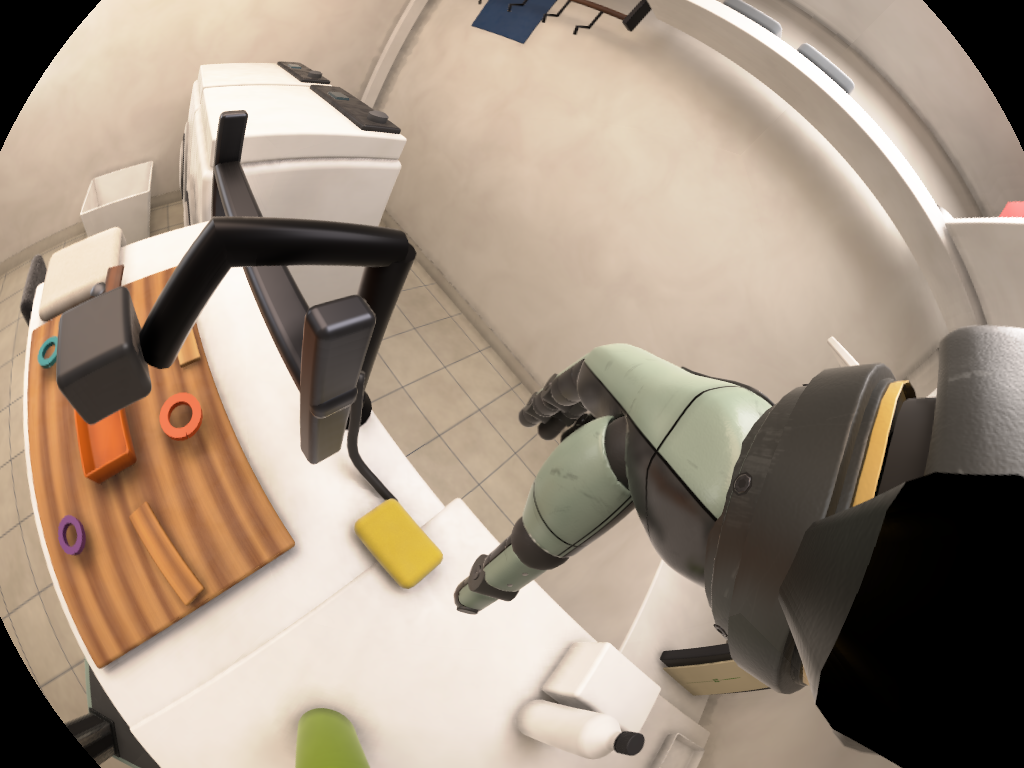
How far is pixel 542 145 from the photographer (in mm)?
1437

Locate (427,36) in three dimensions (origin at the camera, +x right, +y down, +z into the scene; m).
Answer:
(-0.595, -2.445, 1.427)

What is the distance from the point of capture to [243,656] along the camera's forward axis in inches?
8.89

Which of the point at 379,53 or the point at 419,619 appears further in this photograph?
the point at 379,53

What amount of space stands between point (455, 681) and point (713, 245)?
5.324ft

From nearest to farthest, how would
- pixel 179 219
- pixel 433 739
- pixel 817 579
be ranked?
pixel 817 579, pixel 433 739, pixel 179 219

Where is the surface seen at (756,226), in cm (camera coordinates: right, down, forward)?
(101.3, -65.3, 104.2)

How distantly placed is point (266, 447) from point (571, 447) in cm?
49.7

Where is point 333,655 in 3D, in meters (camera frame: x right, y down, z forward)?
(-0.228, 0.347, 0.292)

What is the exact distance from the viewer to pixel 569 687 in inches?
13.77

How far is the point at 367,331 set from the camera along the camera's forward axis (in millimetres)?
203

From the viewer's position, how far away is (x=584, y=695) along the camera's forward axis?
0.330 meters

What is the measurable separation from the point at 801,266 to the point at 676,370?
153.1cm

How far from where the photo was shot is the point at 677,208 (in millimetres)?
1218

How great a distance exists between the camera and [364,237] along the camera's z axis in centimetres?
24.9

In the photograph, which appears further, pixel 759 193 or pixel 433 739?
pixel 759 193

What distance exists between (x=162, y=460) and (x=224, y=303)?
0.326 m

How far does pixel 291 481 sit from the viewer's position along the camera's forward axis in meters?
0.402

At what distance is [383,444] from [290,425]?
156 mm

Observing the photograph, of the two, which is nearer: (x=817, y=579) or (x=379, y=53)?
(x=817, y=579)

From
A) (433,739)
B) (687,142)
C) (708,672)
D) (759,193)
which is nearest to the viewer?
(433,739)

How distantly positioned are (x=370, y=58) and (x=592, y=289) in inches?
95.46

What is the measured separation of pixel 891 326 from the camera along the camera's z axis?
0.767 metres
